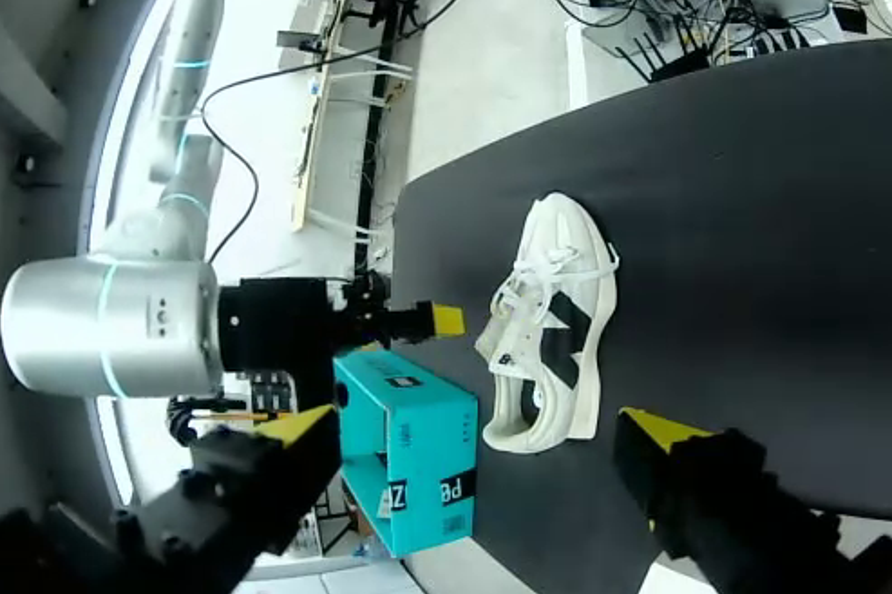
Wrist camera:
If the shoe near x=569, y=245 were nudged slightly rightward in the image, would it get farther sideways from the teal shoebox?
yes

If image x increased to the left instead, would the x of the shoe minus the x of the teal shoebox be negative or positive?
negative

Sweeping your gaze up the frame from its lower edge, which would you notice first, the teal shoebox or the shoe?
the teal shoebox

